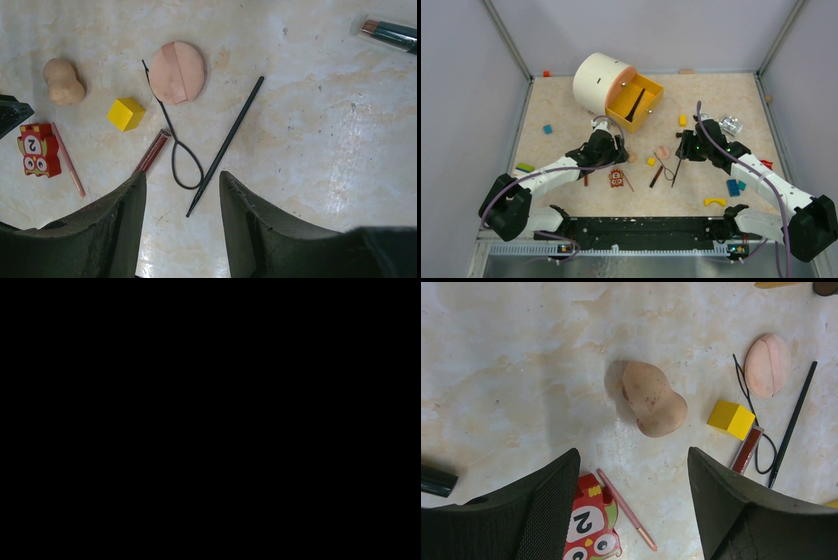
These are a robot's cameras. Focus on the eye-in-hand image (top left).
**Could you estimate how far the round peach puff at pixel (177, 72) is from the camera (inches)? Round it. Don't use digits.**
Nine inches

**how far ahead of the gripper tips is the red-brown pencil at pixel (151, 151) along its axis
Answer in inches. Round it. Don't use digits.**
Three inches

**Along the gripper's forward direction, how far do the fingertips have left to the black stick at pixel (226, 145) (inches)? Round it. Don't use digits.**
Three inches

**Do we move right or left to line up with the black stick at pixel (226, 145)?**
Right

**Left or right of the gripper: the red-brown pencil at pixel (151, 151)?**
Left

